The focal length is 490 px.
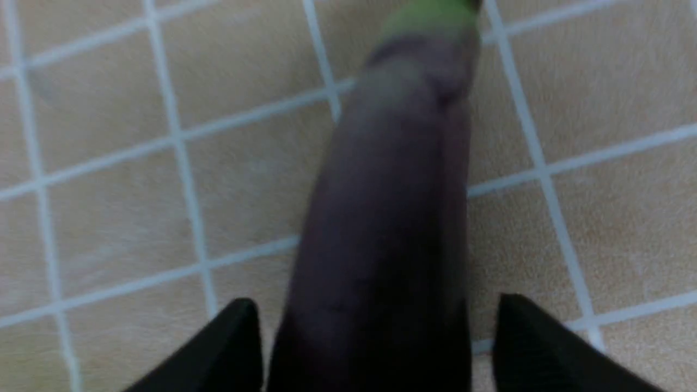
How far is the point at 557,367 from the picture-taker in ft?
0.28

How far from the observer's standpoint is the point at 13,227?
0.18 meters

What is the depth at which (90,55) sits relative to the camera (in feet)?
0.58

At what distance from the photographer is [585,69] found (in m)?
0.15

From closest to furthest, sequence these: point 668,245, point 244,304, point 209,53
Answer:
point 244,304
point 668,245
point 209,53

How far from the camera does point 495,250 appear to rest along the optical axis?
0.15 meters

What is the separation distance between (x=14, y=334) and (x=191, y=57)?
116 mm

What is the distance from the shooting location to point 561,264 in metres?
0.15

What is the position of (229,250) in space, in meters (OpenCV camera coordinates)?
(-0.043, 0.015, 0.164)

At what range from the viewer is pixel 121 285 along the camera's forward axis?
6.68 inches

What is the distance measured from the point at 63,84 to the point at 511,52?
15.3 cm

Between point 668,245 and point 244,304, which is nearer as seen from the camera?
point 244,304

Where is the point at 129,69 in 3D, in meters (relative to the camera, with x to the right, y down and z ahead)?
(-0.079, -0.047, 0.172)

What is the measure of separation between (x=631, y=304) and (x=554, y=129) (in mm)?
55

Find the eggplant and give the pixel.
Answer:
(392,179)

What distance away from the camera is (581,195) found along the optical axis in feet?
0.48

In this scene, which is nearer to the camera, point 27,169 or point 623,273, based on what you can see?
point 623,273
